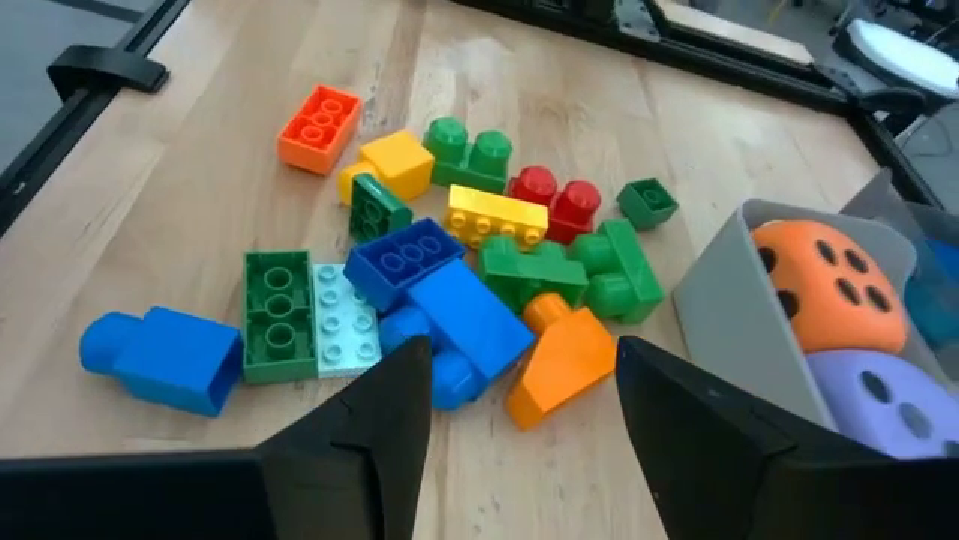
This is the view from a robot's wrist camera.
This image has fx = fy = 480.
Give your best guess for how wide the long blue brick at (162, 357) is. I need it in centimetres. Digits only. 4.1
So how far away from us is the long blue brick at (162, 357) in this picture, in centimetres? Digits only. 19.8
